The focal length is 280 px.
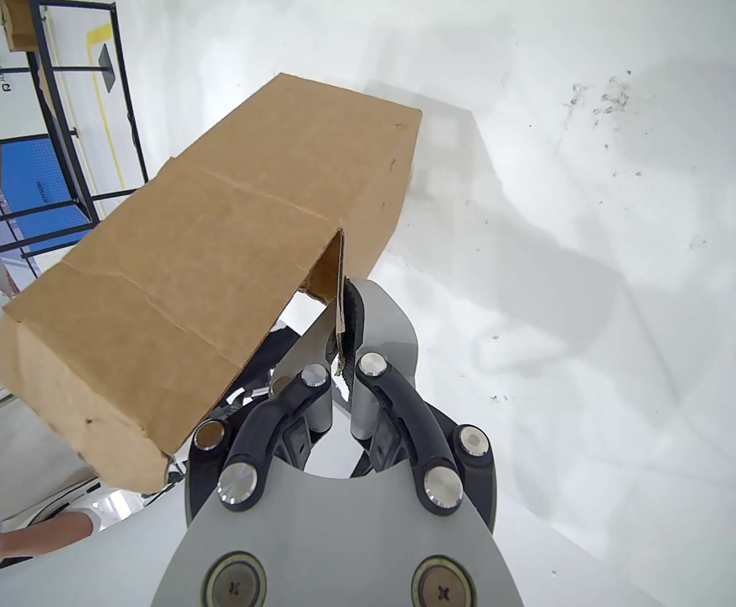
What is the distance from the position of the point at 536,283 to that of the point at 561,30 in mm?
124

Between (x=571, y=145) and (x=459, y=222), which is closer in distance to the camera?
(x=571, y=145)

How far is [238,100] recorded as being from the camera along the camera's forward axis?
260mm

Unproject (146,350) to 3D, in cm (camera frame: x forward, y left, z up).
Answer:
(8.3, 6.1, -1.7)

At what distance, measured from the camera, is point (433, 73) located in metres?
0.151

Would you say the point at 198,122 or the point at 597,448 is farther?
the point at 198,122

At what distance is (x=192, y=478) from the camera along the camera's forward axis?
0.065 meters

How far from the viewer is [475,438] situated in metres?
0.071

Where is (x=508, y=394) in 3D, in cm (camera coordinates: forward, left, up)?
(19.7, -11.7, -7.3)

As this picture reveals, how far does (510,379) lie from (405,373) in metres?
0.147

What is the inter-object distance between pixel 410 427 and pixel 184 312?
7.6 cm

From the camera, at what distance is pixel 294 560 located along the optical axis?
0.049 m

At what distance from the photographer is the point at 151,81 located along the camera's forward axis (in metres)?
0.341

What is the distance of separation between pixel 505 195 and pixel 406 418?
14.2 centimetres

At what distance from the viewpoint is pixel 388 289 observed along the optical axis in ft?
0.772

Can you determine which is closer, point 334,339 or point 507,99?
point 334,339

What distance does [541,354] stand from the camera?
0.171 m
